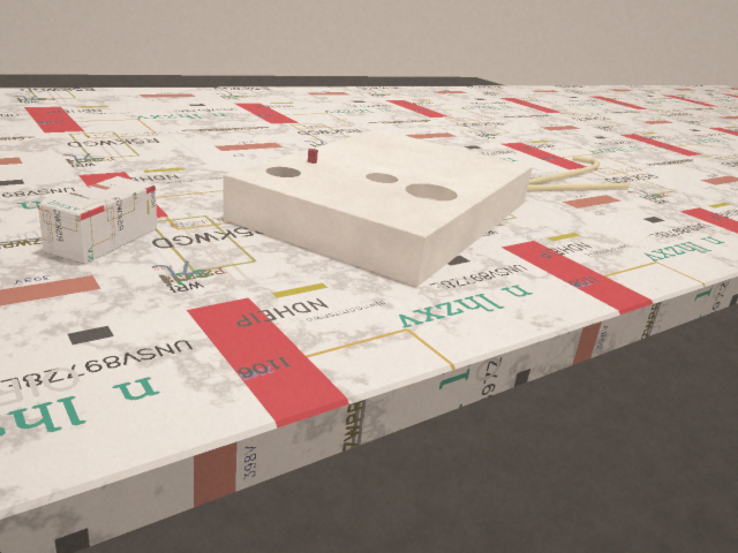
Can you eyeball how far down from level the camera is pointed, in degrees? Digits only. 26
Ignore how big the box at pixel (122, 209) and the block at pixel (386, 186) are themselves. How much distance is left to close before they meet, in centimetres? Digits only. 4.7
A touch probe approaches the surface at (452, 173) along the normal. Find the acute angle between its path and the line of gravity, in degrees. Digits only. 0
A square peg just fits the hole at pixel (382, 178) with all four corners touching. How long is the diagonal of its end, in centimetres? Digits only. 2.4
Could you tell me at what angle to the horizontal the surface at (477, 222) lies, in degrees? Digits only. 90
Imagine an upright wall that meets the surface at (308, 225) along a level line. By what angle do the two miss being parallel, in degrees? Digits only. 0
